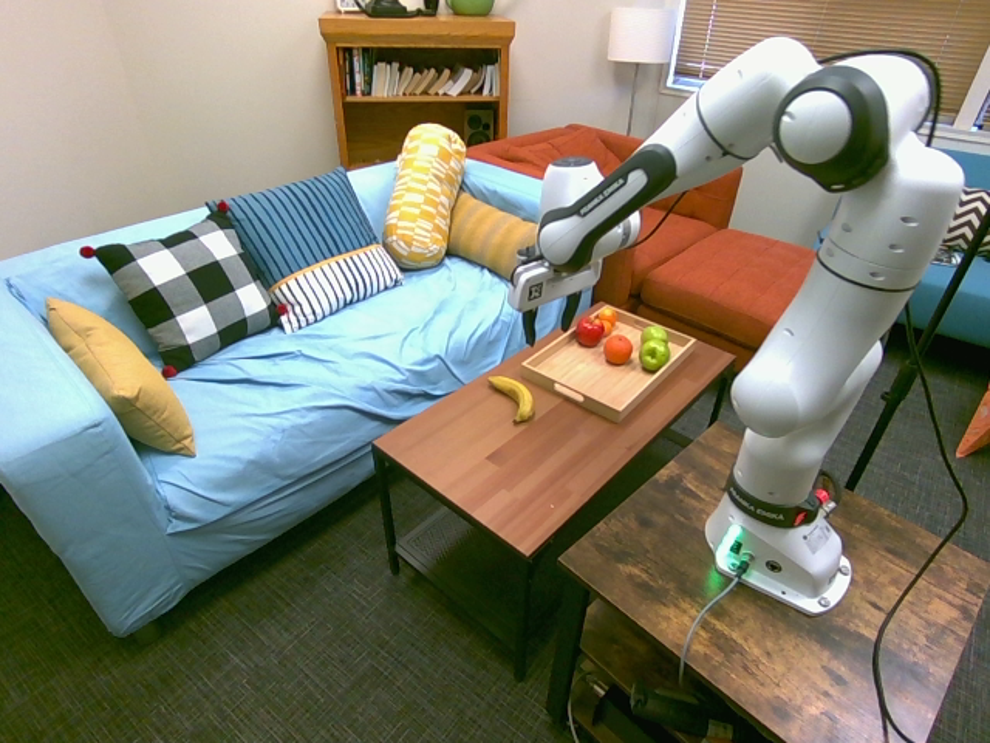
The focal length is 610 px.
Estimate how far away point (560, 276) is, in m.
1.111
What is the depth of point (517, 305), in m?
1.081
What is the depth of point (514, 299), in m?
1.082
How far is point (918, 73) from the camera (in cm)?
63.3
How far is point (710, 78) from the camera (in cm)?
73.9
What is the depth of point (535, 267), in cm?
107.0
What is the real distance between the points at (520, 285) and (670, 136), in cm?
36.5
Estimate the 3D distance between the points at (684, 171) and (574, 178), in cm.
22.7
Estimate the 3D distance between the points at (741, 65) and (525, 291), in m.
0.483
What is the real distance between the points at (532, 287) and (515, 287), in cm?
3.2
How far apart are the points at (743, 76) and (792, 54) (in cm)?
5.2
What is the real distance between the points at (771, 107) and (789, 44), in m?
0.065
